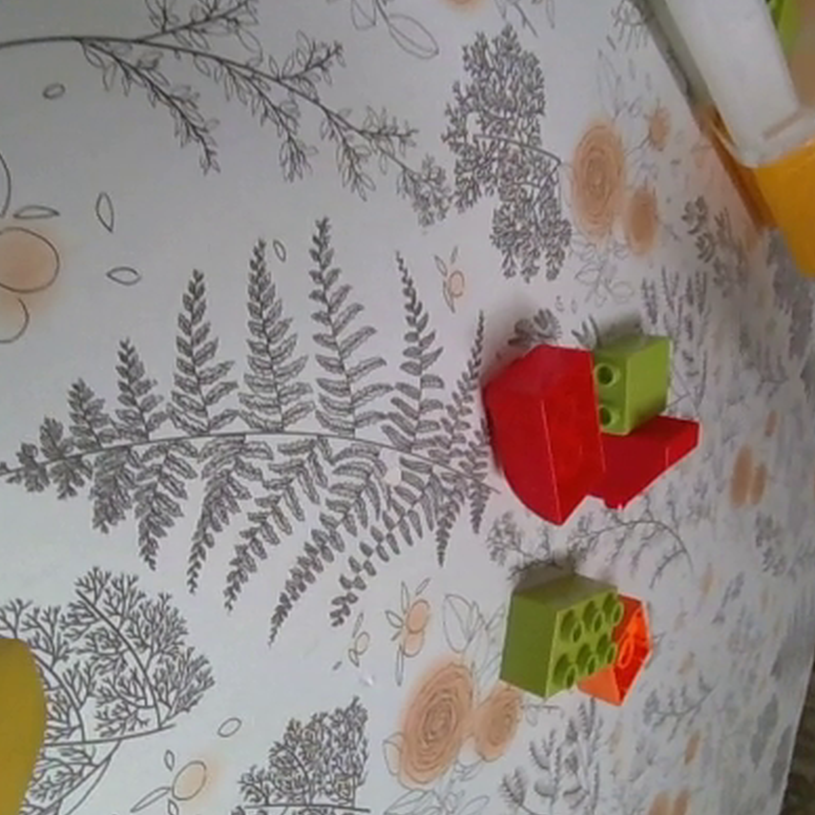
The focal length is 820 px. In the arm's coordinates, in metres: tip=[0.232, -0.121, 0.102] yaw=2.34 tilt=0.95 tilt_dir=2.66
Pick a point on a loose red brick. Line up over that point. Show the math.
Loose red brick: pixel (547, 429)
Spot straight below the gripper: (43, 508)
Gap right in the image: about 0.137 m
Gap up in the image: about -0.012 m (measured parallel to the ground, though from here the point appears above the landing spot)
Image right, in the arm's axes = (cos(yaw), sin(yaw)) = (cos(2.34), sin(2.34)) = (-0.696, 0.718)
Image up, in the arm's axes = (-sin(yaw), cos(yaw)) = (-0.718, -0.696)
Move = gap right * image right + gap up * image up = 0.137 * (-0.696, 0.718) + (-0.012) * (-0.718, -0.696) = (-0.087, 0.107) m
Target = tip + move = (0.232, -0.121) + (-0.087, 0.107) = (0.145, -0.014) m
Distance to move = sqrt((-0.087)^2 + 0.107^2) = 0.138 m
Already lined up (within 0.02 m)? 0.138 >= 0.02, so no
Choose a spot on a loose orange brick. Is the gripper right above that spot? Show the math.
Loose orange brick: pixel (631, 654)
Spot straight below the gripper: (43, 508)
Gap right in the image: about 0.225 m
Gap up in the image: about -0.129 m
Image right, in the arm's axes = (cos(yaw), sin(yaw)) = (cos(2.34), sin(2.34)) = (-0.696, 0.718)
Image up, in the arm's axes = (-sin(yaw), cos(yaw)) = (-0.718, -0.696)
Move = gap right * image right + gap up * image up = 0.225 * (-0.696, 0.718) + (-0.129) * (-0.718, -0.696) = (-0.064, 0.251) m
Target = tip + move = (0.232, -0.121) + (-0.064, 0.251) = (0.168, 0.130) m
Distance to move = sqrt((-0.064)^2 + 0.251^2) = 0.259 m
Lined up (within 0.02 m)? 0.259 >= 0.02, so no
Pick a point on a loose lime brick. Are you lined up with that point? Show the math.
Loose lime brick: pixel (559, 629)
Spot straight below the gripper: (43, 508)
Gap right in the image: about 0.164 m
Gap up in the image: about -0.091 m
Image right, in the arm's axes = (cos(yaw), sin(yaw)) = (cos(2.34), sin(2.34)) = (-0.696, 0.718)
Image up, in the arm's axes = (-sin(yaw), cos(yaw)) = (-0.718, -0.696)
Move = gap right * image right + gap up * image up = 0.164 * (-0.696, 0.718) + (-0.091) * (-0.718, -0.696) = (-0.049, 0.181) m
Target = tip + move = (0.232, -0.121) + (-0.049, 0.181) = (0.183, 0.060) m
Distance to move = sqrt((-0.049)^2 + 0.181^2) = 0.188 m
Lined up (within 0.02 m)? 0.188 >= 0.02, so no
